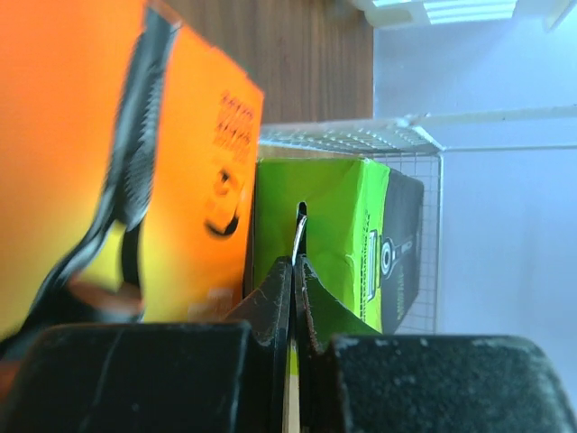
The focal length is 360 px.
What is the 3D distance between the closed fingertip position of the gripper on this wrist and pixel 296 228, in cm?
1.6

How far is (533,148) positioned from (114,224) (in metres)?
0.40

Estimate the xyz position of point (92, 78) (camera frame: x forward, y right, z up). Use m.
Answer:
(0.085, -0.049, 0.035)

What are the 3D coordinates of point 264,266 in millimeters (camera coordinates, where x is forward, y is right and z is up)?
(163, -14, -20)

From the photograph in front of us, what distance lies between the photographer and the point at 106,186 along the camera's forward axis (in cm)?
9.0

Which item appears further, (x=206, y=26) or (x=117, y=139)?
(x=206, y=26)

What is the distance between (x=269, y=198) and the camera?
0.16 metres

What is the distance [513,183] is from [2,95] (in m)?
0.42

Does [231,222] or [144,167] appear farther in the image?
[231,222]

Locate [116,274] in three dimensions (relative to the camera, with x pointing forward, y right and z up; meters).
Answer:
(0.094, -0.048, -0.014)

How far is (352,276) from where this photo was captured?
0.15 m

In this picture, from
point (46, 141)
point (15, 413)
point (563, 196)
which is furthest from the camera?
point (563, 196)

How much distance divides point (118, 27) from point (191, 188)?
1.92 inches

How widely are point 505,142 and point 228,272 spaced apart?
35.4 centimetres

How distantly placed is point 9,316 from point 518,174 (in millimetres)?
422

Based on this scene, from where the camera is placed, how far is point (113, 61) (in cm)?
9.0

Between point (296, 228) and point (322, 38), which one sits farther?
point (322, 38)

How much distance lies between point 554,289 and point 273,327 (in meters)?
0.40

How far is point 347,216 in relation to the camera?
0.15 metres

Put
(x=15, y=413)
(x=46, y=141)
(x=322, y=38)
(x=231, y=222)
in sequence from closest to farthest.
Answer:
1. (x=15, y=413)
2. (x=46, y=141)
3. (x=231, y=222)
4. (x=322, y=38)

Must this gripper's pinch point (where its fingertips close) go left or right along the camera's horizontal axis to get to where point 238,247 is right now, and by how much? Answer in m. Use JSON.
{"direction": "left", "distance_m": 0.021}

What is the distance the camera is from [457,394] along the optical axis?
3.0 cm

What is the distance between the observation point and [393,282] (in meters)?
0.22

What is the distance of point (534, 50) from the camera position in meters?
0.35

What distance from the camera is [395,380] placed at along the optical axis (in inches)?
1.20

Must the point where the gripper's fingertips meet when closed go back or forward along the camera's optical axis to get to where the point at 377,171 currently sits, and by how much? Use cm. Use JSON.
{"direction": "forward", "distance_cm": 2.2}

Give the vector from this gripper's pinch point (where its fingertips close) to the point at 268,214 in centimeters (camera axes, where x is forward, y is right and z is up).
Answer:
(1.2, -1.1, 2.1)
